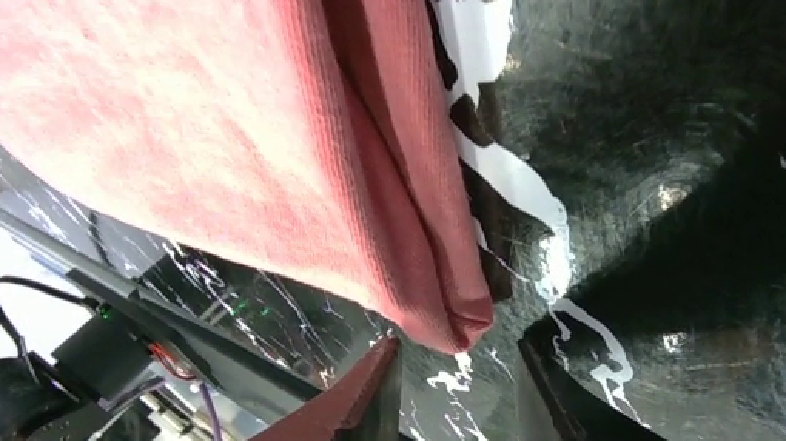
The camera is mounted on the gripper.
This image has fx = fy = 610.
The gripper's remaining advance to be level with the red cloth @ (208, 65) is 0.9 in.
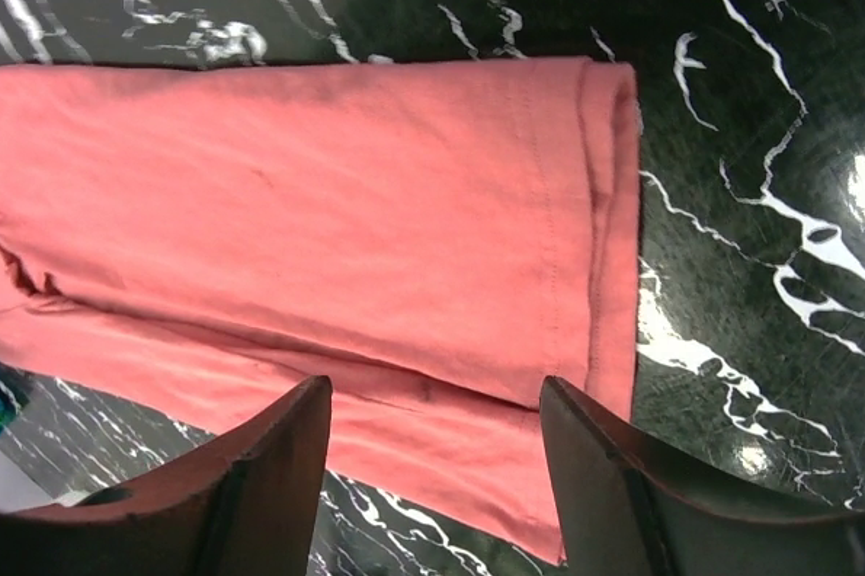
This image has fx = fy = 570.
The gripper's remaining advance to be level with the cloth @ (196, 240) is 5.6 in.
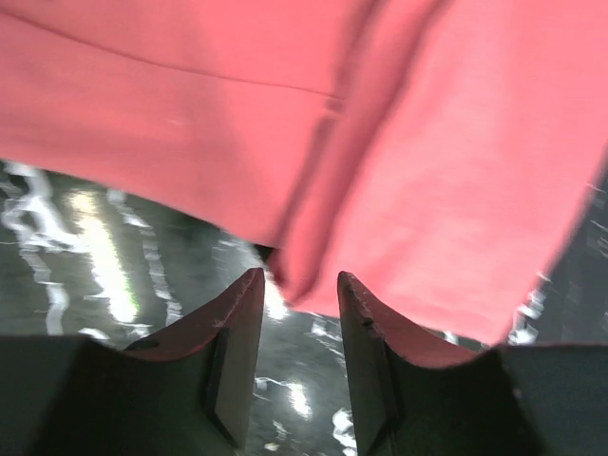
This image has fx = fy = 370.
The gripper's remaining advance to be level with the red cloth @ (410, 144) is 4.0 in.
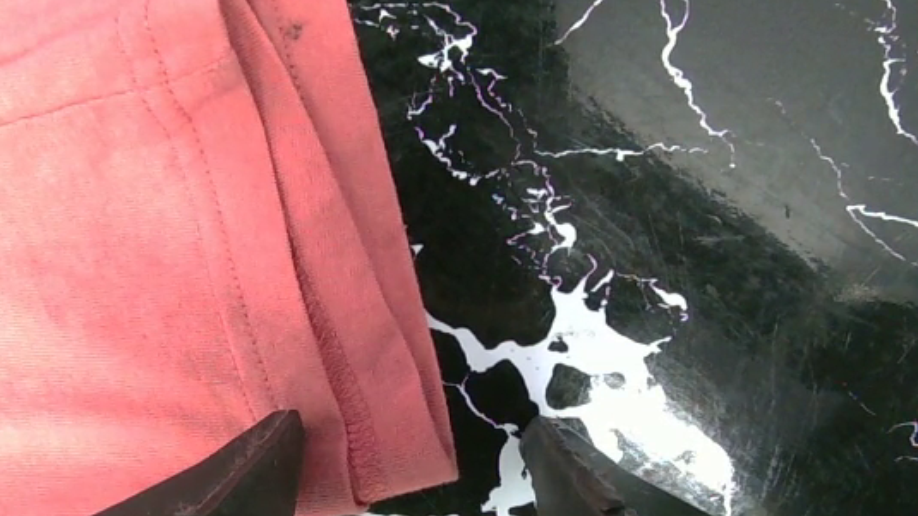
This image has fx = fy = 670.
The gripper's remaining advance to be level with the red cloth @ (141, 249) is 1.2 in.
